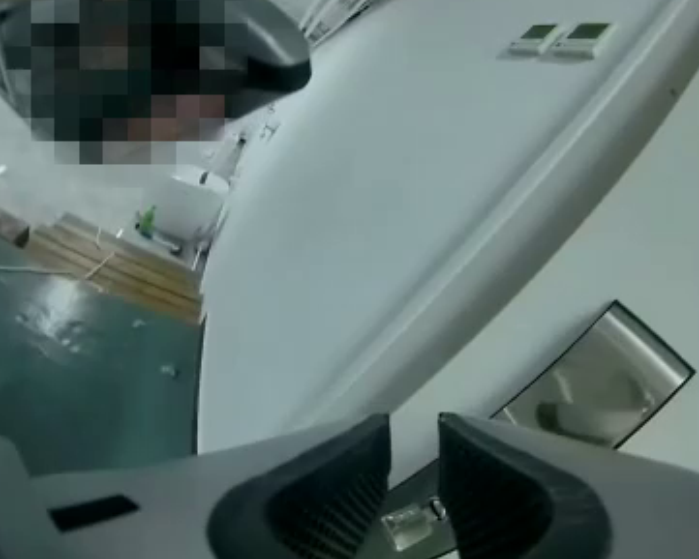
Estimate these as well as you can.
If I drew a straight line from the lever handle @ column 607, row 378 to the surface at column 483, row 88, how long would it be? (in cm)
53.2 centimetres
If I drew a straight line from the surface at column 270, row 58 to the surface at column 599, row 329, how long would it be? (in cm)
25.2 centimetres
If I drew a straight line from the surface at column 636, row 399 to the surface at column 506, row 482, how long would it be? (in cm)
16.1 centimetres
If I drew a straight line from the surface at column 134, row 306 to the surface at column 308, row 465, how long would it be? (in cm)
193.2 centimetres
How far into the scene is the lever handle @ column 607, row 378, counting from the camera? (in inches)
5.8 inches
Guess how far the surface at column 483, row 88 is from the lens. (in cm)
45.0 centimetres
